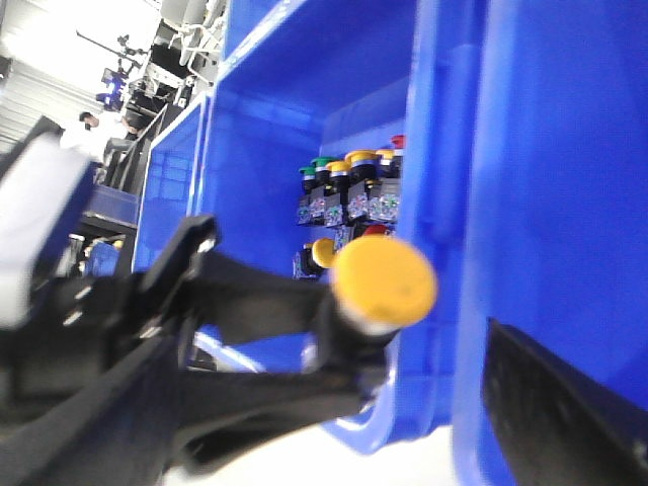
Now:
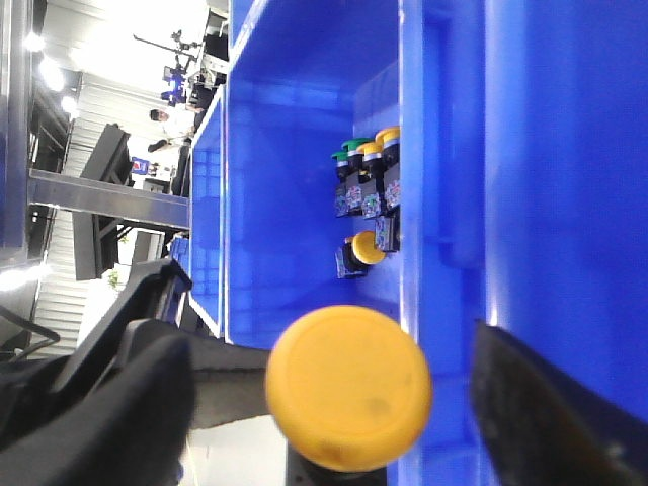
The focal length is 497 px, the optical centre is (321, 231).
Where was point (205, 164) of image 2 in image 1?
[161, 165]
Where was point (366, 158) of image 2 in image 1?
[332, 174]
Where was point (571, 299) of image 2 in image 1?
[520, 254]
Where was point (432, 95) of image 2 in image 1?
[432, 118]
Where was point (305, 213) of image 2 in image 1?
[269, 218]
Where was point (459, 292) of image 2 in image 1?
[437, 258]
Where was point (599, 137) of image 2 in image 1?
[545, 155]
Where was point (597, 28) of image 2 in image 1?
[550, 87]
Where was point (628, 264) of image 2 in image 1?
[555, 238]
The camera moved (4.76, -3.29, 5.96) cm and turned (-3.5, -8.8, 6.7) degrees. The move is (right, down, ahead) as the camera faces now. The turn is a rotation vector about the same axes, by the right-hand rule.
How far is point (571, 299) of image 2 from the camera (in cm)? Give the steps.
Same point in image 1: (520, 254)
Lens distortion: small
With the camera's turn undone = (520, 254) rotated by (3.5, 8.8, -6.7) degrees = (615, 194)
Parallax in y = 194 - 299 = -105 px
Pixels from centre = 194 - 231 = -37 px
Depth = (focal length * move down - pixels from centre * move ahead) / parallax = (497 * (-3.29) - (-37) * 5.96) / (-105) = (-1635.13 - (-220.52)) / (-105) = -1414.61 / (-105) = 13.5 cm
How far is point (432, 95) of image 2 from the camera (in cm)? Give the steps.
Same point in image 1: (432, 118)
Lens distortion: small
With the camera's turn undone = (432, 118) rotated by (3.5, 8.8, -6.7) degrees = (501, 62)
Parallax in x = 501 - 432 = 69 px
Pixels from centre = 501 - 321 = 180 px
Depth = (focal length * move right - pixels from centre * move ahead) / parallax = (497 * 4.76 - 180 * 5.96) / 69 = (2365.72 - 1072.8) / 69 = 1292.92 / 69 = 18.7 cm
